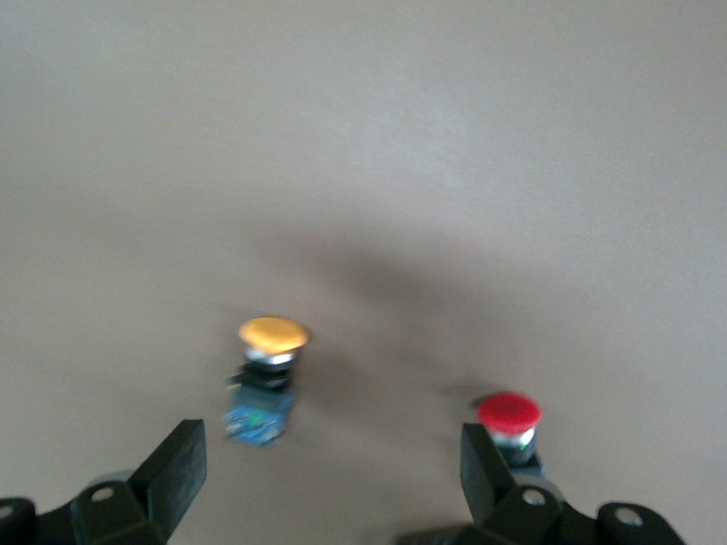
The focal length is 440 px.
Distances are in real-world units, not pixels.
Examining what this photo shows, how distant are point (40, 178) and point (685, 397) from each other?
0.457 metres

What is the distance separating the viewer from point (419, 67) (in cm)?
26.5

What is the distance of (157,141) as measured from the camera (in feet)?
0.939

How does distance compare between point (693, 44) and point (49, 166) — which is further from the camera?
point (49, 166)

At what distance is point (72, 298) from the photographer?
311 mm

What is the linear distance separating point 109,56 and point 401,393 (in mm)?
293

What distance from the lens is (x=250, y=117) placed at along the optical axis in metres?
0.279

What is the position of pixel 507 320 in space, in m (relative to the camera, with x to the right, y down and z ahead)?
(0.092, 0.030, 0.287)

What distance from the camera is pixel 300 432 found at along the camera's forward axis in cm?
31.4

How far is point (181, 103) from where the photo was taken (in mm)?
281

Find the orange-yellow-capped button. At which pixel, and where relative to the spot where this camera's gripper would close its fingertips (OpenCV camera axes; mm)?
(267, 375), offset (-52, 5, 116)

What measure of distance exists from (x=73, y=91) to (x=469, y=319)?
300mm

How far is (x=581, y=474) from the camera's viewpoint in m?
0.301

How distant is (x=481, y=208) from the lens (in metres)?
0.276

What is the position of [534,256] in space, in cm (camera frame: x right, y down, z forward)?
(10.7, -1.2, 27.8)

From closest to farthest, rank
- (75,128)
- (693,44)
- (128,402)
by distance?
(693,44), (75,128), (128,402)

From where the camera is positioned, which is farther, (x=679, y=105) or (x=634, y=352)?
(x=634, y=352)

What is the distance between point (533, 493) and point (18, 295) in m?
0.361
